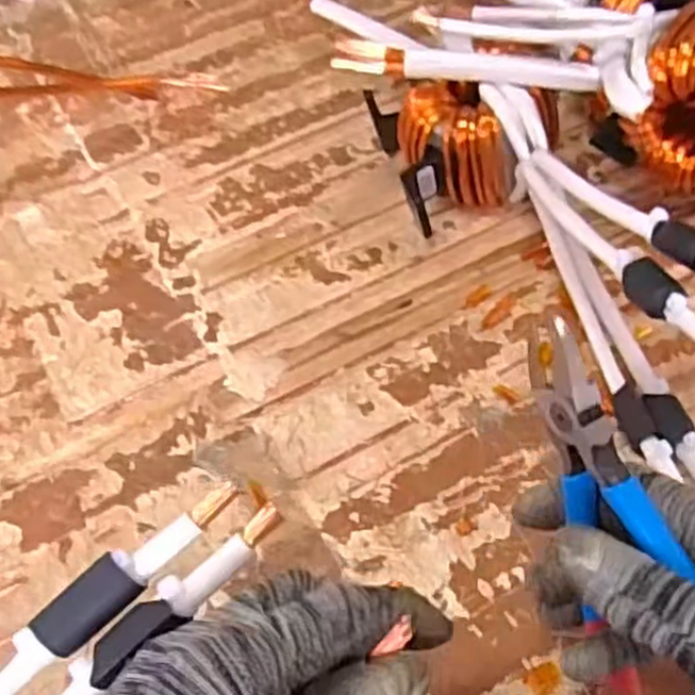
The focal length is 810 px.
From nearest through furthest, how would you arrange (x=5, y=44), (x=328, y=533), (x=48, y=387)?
(x=328, y=533) < (x=48, y=387) < (x=5, y=44)

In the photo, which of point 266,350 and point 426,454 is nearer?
point 426,454

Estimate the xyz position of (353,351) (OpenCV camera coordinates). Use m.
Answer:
(0.005, 0.006, 0.431)

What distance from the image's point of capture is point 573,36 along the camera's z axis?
0.447m

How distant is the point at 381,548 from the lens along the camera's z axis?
0.349 metres

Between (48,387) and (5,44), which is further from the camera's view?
(5,44)

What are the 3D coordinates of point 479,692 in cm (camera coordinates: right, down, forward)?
(5.2, 13.7, 29.9)

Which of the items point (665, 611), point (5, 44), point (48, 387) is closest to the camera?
point (665, 611)

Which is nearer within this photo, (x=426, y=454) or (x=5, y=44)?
(x=426, y=454)

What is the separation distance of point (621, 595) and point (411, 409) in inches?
7.81

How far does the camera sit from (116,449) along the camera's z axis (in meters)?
0.404

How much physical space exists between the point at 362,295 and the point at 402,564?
16.6cm

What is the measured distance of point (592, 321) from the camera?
411 millimetres

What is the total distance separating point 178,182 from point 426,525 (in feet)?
0.951

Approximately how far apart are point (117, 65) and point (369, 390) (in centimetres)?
35.2

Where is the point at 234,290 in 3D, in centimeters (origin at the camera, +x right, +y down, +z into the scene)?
(-6.1, -2.7, 46.9)

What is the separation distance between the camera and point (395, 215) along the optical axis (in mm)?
495

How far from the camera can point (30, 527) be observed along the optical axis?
0.379 m

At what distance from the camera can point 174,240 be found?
1.646ft

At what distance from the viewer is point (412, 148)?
0.474m

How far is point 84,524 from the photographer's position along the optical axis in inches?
14.80

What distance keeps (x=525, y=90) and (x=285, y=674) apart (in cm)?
34.2

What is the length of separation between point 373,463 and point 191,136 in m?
0.289
